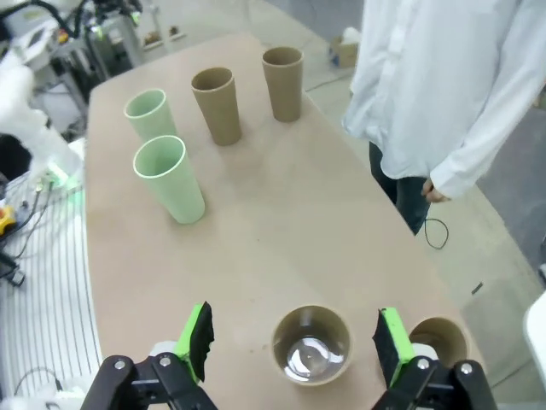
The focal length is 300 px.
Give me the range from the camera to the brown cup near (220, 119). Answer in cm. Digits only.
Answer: 59
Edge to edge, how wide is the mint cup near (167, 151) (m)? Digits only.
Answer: 0.07
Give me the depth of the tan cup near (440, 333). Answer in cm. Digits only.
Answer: 31
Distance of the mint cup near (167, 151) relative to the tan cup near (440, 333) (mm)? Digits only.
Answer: 492
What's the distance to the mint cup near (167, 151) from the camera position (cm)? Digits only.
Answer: 49
